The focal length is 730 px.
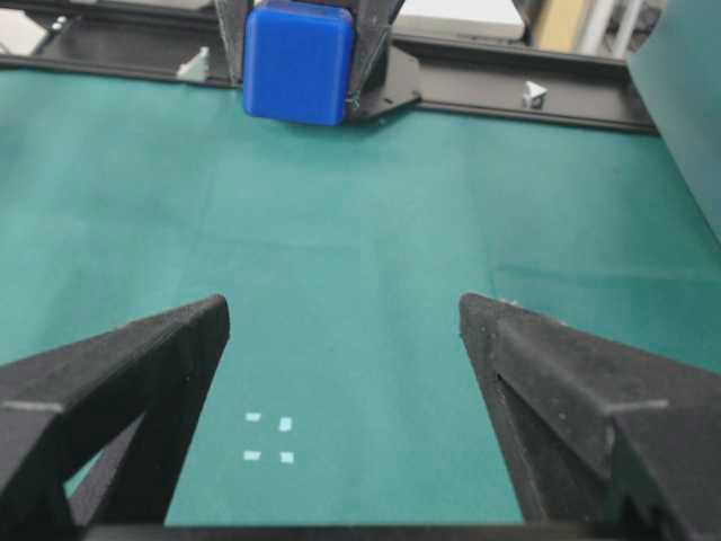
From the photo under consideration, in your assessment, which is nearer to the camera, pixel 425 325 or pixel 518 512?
pixel 518 512

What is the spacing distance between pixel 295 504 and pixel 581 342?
0.313 meters

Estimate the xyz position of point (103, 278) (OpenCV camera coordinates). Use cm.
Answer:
(-17.4, -0.2, 50.5)

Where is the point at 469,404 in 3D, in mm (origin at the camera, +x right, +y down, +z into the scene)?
(73, 78, 472)

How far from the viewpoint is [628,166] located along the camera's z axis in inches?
28.19

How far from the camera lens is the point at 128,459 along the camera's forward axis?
0.123 meters

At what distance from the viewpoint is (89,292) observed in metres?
0.494

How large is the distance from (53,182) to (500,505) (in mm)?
413

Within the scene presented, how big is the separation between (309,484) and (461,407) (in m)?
0.115

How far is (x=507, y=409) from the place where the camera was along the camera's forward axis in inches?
5.15

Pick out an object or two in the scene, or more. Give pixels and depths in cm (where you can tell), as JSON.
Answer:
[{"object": "block", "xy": [297, 59]}, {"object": "black frame rail", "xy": [507, 96], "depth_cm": 78.1}]

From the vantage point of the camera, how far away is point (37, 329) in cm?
46.1

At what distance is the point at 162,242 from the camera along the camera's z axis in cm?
54.4

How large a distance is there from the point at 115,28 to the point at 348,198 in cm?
37.1

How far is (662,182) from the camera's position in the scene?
704mm

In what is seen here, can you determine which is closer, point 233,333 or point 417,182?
point 233,333

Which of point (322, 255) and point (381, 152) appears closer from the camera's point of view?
point (322, 255)

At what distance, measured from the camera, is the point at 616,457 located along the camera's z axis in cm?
8.6
